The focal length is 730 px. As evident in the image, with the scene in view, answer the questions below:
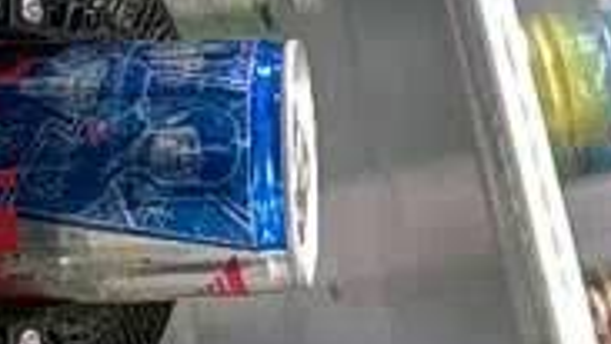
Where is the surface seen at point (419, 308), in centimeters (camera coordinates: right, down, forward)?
(9.4, 11.3, 59.0)

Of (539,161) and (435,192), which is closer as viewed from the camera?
(539,161)

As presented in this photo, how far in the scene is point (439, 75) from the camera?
2.054 ft

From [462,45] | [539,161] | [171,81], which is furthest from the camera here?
[462,45]

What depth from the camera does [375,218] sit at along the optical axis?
0.612m

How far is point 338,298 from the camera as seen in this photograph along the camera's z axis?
0.611 meters

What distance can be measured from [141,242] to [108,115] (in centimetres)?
2.5

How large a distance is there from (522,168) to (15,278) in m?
0.177

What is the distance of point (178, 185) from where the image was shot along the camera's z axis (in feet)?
0.458

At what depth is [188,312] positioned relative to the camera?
0.636 m

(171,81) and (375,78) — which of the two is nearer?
(171,81)

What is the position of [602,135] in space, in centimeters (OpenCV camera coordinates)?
(14.0, -1.7, 32.6)

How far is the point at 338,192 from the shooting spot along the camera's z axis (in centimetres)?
62.3

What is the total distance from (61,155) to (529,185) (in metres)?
0.171

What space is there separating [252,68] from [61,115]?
0.036m

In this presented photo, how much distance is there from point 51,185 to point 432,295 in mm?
482

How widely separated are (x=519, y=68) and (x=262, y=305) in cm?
40.5

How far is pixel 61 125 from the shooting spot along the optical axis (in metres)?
0.144

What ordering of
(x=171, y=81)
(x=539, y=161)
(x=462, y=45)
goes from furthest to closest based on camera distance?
(x=462, y=45) → (x=539, y=161) → (x=171, y=81)

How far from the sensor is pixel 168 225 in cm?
14.0

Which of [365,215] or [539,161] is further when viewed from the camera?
[365,215]

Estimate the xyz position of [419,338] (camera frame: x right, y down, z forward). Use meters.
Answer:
(0.094, 0.137, 0.587)

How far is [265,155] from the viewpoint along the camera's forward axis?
0.454ft
